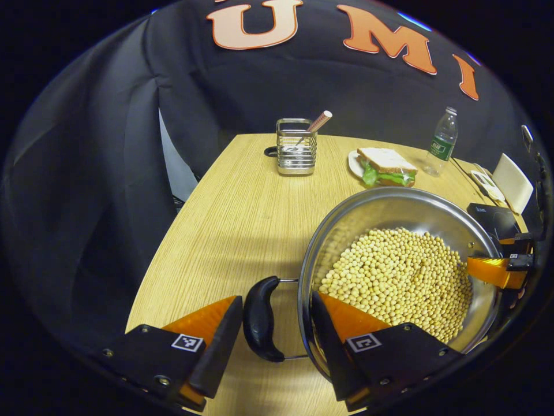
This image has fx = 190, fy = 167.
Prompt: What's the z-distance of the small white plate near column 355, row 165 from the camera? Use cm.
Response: roughly 33.0 cm

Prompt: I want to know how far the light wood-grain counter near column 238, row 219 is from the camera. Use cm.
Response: roughly 22.8 cm

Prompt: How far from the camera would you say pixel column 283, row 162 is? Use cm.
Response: roughly 29.4 cm

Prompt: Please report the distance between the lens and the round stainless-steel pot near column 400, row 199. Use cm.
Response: roughly 18.1 cm

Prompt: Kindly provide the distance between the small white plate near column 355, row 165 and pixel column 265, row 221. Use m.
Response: roughly 0.229 m

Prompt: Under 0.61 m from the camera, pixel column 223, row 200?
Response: yes

